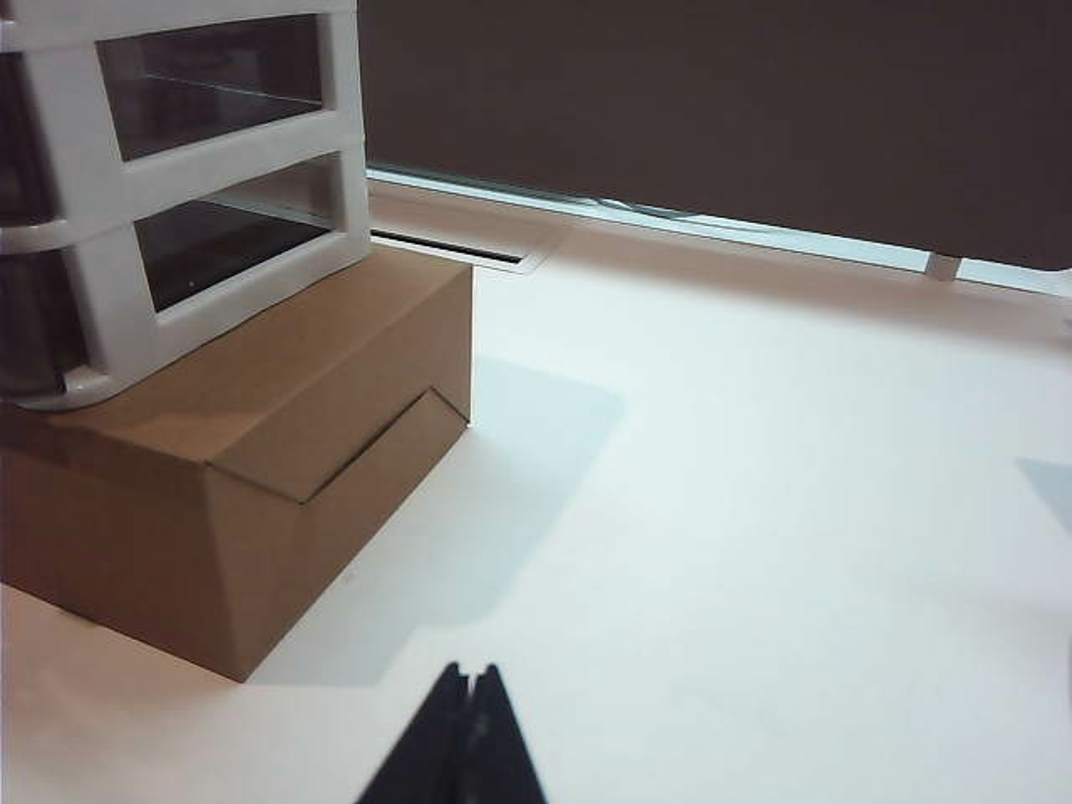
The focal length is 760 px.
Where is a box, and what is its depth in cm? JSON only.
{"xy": [185, 511], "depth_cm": 22.1}
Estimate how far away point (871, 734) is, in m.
0.26
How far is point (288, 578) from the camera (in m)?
0.27
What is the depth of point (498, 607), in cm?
29.1
